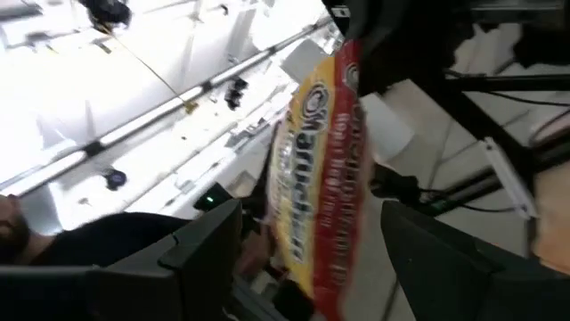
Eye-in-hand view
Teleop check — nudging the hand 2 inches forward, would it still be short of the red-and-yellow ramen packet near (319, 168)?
no

